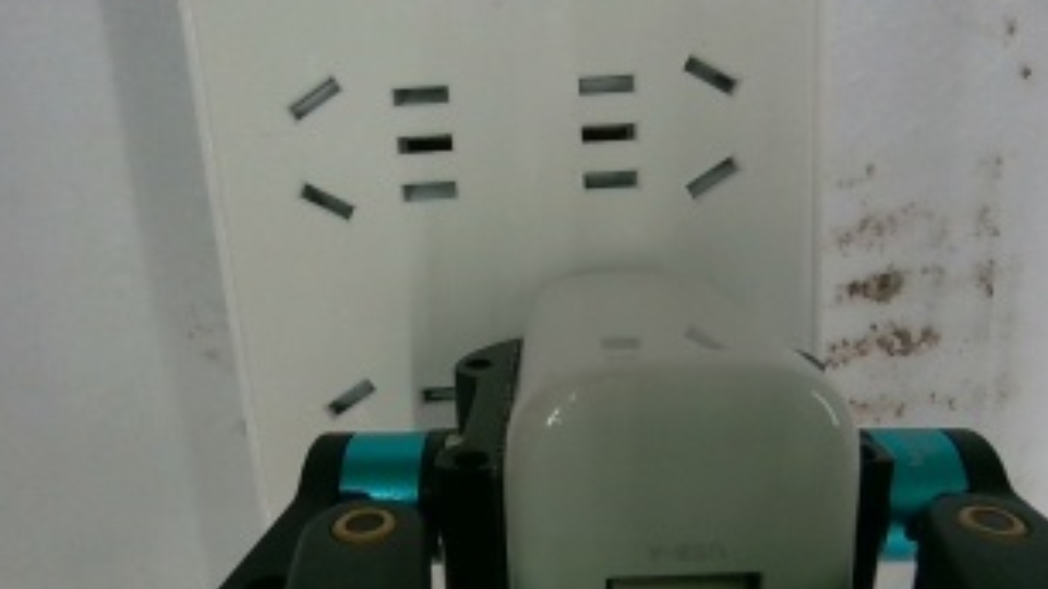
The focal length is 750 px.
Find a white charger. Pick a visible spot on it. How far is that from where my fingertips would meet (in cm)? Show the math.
Where the fingertips would meet: at (612, 402), depth ≈ 11.2 cm
White charger: at (683, 450), depth ≈ 6.0 cm
Forward = object depth - fingertip depth = 6.0 - 11.2 = -5.2 cm
Right of the fingertips ≈ 0.2 cm
Down from the fingertips ≈ 0.1 cm
Total distance = sqrt(forward^2 + right^2 + down^2) = sqrt((-5.2)^2 + 0.2^2 + 0.1^2) = 5.2 cm
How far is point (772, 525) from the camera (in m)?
0.06
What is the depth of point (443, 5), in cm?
9.8
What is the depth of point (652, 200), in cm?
10.4
